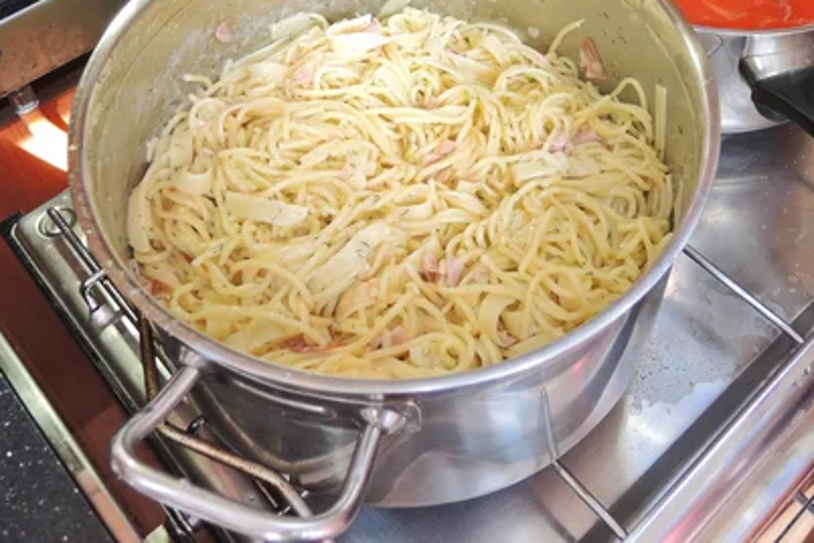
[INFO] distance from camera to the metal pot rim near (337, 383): 470 mm
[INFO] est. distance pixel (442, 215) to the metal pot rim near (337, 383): 164 mm
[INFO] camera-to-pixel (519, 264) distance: 605 mm
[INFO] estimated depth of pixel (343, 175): 646 mm
